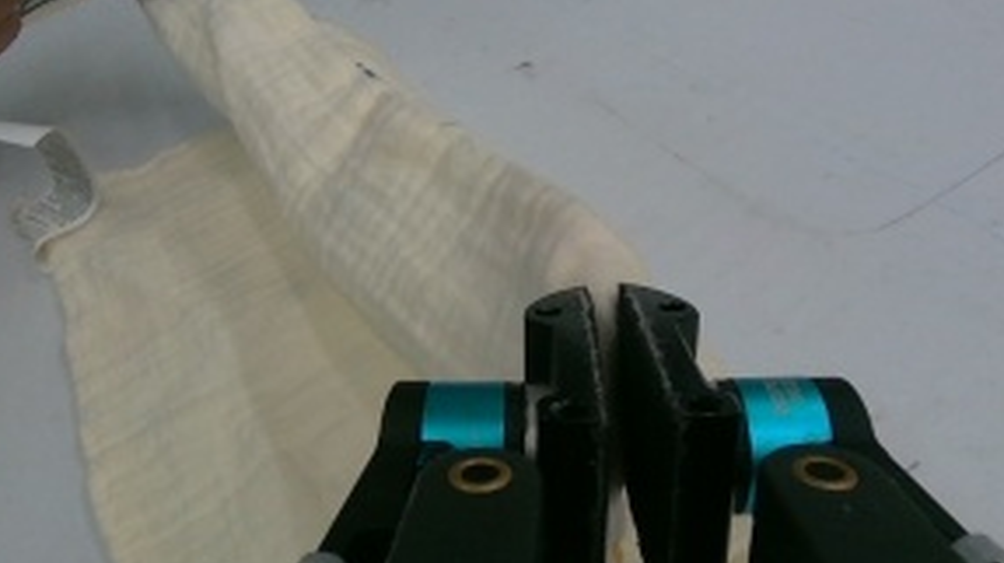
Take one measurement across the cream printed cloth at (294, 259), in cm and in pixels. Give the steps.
Real size ~ 14.7 cm
Opposite edges: (100, 511), (419, 99)
Size in pixels = sqrt((419 - 100)**2 + (511 - 99)**2) = 521 px
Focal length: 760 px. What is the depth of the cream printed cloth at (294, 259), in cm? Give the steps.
Distance = focal length * real size / size in pixels = 760 * 14.7 / 521 = 21.4 cm
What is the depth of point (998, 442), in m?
0.17
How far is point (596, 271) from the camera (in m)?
0.15
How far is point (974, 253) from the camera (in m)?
0.21
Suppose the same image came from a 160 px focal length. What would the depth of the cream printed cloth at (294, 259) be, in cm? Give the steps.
Distance = focal length * real size / size in pixels = 160 * 14.7 / 521 = 4.5 cm
